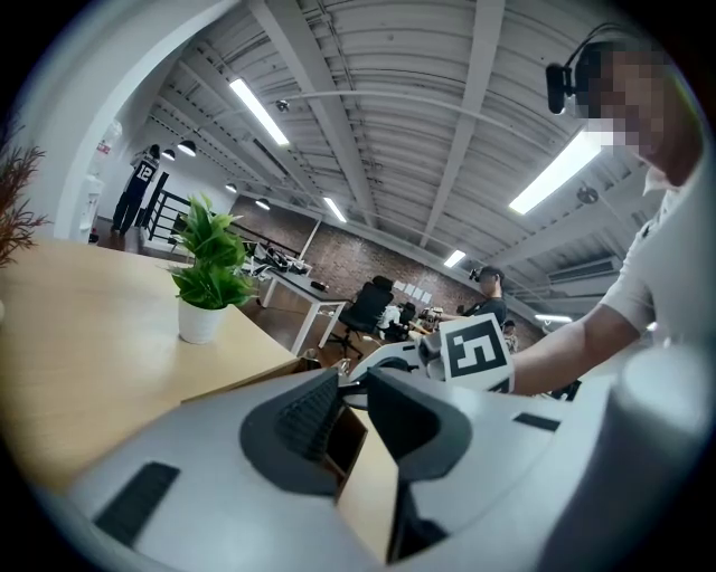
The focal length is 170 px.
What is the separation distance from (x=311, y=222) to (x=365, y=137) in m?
3.172

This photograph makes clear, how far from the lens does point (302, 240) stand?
4.843 meters

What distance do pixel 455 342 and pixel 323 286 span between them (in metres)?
1.715

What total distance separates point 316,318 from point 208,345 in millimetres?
2850

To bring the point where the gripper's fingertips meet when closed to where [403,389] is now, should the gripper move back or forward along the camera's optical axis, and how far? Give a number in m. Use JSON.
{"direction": "back", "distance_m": 0.036}

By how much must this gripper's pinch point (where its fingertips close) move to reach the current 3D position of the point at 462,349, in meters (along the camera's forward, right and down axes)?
(0.039, 0.099, 0.013)

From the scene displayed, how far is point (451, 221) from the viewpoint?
3.090 m

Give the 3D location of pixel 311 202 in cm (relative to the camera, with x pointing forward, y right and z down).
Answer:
(471.4, -137.7, -246.7)

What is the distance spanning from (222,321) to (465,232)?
4032mm

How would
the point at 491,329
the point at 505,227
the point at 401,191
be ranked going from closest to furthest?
1. the point at 491,329
2. the point at 505,227
3. the point at 401,191

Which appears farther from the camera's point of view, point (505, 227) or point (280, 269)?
point (505, 227)

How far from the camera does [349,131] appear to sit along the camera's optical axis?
190.4 cm

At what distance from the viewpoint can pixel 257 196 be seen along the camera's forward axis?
482.8 centimetres

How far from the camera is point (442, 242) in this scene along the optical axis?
3159 millimetres

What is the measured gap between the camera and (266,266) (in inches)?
60.30

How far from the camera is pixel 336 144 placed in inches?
76.45

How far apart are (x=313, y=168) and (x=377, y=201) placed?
1742 mm

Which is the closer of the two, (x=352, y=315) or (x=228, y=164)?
(x=352, y=315)

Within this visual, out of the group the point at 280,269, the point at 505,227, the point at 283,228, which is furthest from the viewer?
the point at 283,228

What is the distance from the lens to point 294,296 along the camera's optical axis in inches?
149.17

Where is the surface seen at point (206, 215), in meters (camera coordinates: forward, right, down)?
(0.219, -0.257, -0.118)

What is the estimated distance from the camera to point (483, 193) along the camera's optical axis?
1914mm

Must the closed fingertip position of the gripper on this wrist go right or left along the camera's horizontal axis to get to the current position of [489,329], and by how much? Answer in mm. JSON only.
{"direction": "right", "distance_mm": 127}

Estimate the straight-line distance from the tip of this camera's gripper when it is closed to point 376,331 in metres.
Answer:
3.908

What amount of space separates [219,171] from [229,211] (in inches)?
58.10

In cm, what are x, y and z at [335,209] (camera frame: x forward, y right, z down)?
(392.0, -54.4, -184.0)

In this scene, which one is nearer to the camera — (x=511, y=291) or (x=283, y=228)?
(x=511, y=291)
